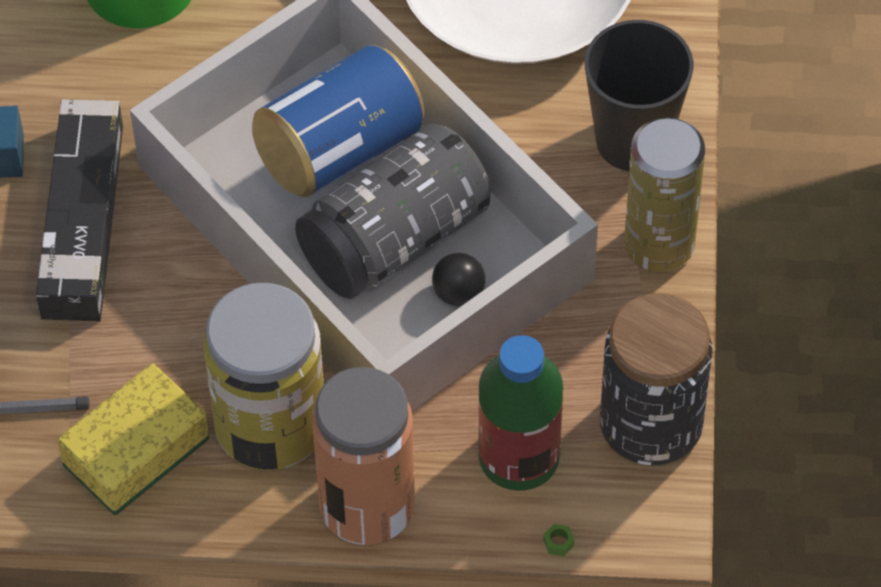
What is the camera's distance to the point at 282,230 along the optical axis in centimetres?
241.5

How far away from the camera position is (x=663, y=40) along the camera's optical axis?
2.399 meters

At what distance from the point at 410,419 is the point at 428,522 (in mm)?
127

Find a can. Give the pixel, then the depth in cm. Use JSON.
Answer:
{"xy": [663, 193], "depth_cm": 230.1}

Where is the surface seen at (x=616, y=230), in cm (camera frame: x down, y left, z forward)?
(-4.7, -13.2, 241.6)

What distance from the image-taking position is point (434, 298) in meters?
2.382

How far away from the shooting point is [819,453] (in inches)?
129.39

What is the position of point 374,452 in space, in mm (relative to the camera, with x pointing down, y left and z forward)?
(107, 44, 2165)

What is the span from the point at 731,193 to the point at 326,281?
1152mm

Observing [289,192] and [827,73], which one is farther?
[827,73]

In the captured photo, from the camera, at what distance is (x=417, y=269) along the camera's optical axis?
2396 mm

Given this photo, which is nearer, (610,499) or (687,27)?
(610,499)

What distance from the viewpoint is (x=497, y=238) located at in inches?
94.86

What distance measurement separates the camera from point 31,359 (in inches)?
92.95

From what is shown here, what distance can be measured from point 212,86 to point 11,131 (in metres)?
0.155

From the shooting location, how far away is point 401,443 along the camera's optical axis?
7.144 feet

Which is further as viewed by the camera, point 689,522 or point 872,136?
point 872,136

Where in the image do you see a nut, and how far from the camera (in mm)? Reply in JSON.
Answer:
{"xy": [559, 531], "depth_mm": 2276}

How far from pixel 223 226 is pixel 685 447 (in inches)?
14.87
